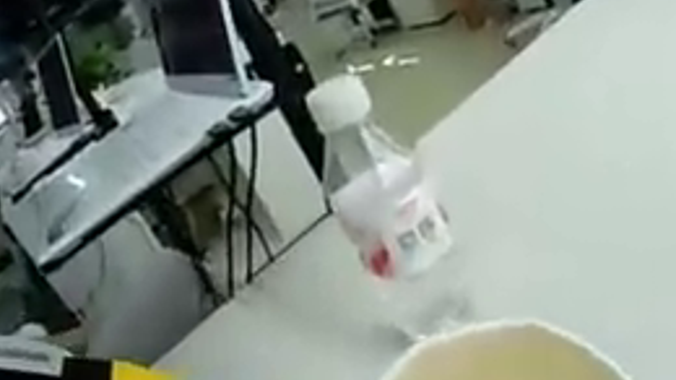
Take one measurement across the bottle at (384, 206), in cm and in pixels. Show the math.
Actual span ≈ 5.2 cm
Endpoints: (344, 228), (427, 184)
Span in the image = √((427 − 344)² + (228 − 184)²) = 94 px
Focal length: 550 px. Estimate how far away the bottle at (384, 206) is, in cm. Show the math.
Depth = focal length × actual span ÷ span in the image = 550 × 5.2 ÷ 94 = 30.4 cm
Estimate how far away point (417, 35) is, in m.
4.147
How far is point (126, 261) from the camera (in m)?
1.513
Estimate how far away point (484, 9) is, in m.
3.394
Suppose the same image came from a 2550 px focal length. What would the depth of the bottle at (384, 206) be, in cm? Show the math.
Depth = focal length × actual span ÷ span in the image = 2550 × 5.2 ÷ 94 = 141.1 cm
